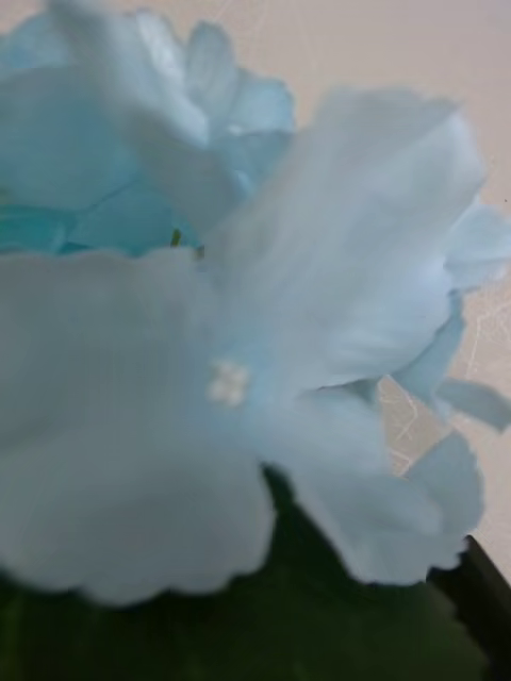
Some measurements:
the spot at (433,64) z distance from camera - 128 mm
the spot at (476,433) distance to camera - 125 mm
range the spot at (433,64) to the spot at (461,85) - 11 mm
